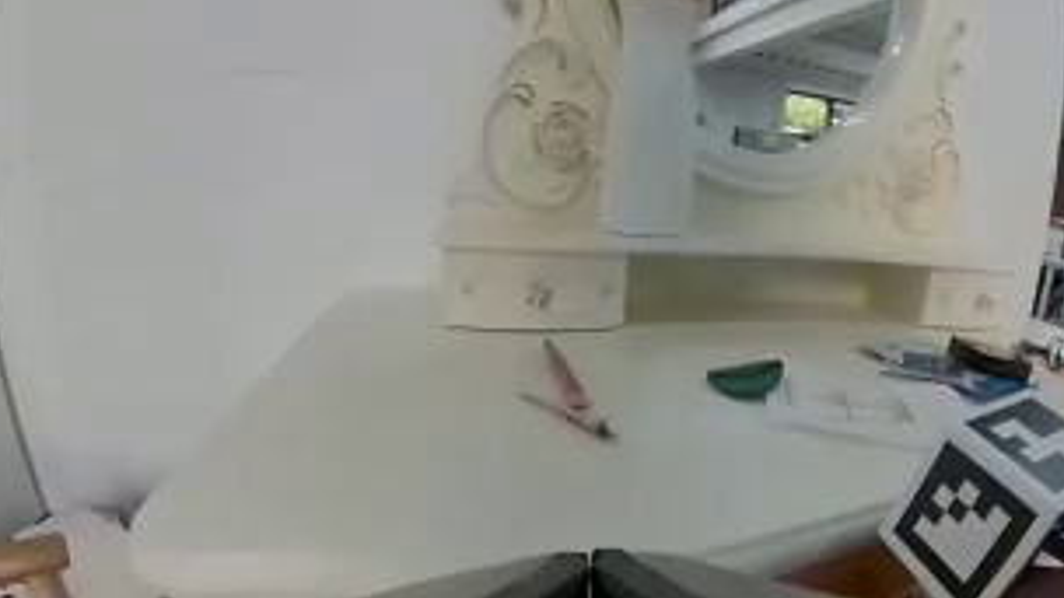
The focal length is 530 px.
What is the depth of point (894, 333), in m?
0.55
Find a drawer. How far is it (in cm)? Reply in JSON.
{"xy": [544, 295], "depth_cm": 47.6}
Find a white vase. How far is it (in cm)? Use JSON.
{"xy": [652, 96], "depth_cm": 47.6}
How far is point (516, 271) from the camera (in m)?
0.47
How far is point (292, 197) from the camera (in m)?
0.53
